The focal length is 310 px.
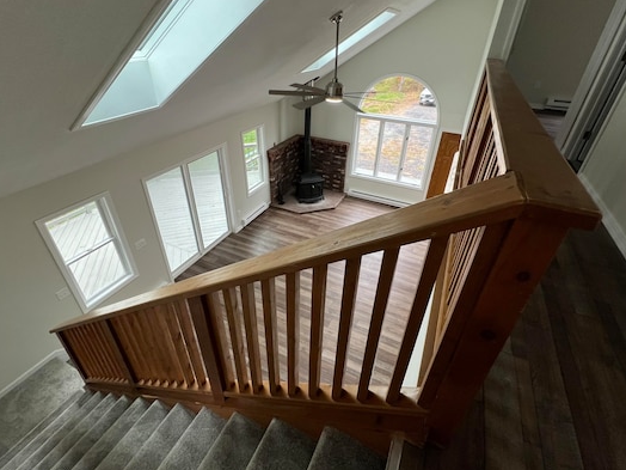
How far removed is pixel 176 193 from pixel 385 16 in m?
4.26

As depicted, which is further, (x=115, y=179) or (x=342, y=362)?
(x=115, y=179)

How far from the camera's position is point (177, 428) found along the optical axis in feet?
6.07

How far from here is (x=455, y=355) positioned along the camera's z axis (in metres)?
0.87

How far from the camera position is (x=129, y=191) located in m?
3.94

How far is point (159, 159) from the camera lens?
13.8 ft

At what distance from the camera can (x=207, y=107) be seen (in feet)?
11.9

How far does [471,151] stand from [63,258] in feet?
14.2

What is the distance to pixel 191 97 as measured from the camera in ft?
9.69

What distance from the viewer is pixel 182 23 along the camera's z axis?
86.2 inches

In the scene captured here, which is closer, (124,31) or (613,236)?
(124,31)

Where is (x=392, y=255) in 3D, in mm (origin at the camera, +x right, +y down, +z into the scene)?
(200, 48, 788)

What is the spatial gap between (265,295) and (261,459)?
743 millimetres

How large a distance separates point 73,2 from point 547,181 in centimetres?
173

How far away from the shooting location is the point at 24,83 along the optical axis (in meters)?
1.44

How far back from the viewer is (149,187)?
4423mm

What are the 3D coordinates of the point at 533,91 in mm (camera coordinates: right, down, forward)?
(2954, -1938, 4058)

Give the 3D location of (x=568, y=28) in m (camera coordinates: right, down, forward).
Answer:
(3.06, -2.50, 3.59)

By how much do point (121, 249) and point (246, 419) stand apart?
338cm

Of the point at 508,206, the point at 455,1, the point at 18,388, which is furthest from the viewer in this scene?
the point at 455,1

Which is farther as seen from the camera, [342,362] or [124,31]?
[124,31]

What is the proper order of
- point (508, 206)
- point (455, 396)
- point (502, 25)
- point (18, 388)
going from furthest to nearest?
point (18, 388), point (502, 25), point (455, 396), point (508, 206)

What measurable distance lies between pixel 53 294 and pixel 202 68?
9.90 ft
